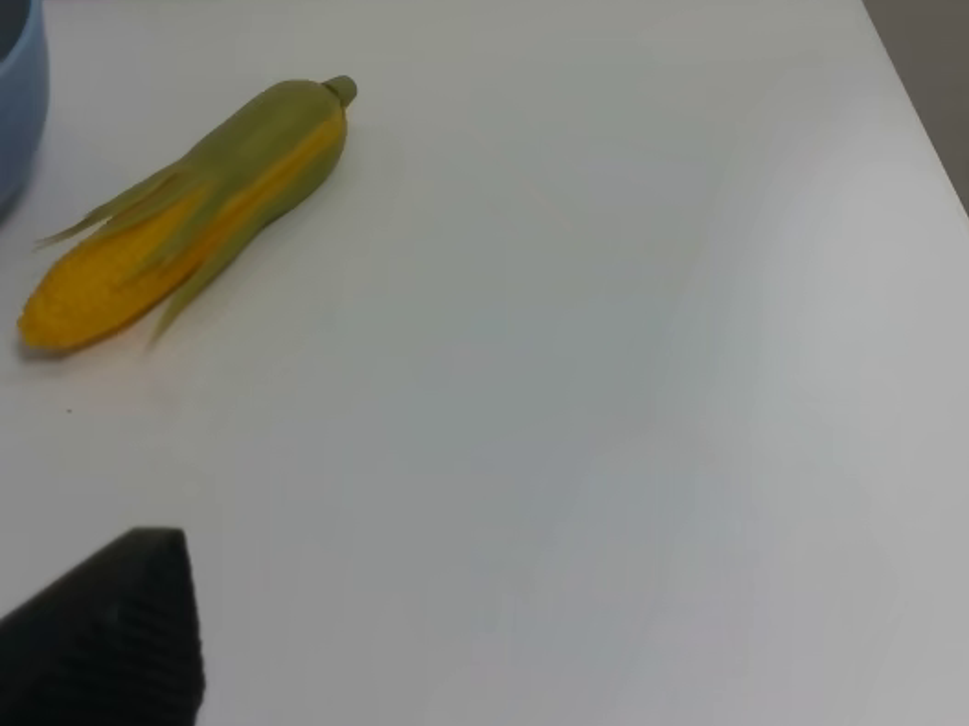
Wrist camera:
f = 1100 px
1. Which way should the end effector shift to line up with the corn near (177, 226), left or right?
left
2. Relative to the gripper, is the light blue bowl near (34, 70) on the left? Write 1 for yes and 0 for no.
1
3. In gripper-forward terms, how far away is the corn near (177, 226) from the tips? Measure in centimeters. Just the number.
36.6
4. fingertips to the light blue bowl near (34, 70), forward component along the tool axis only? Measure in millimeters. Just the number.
382
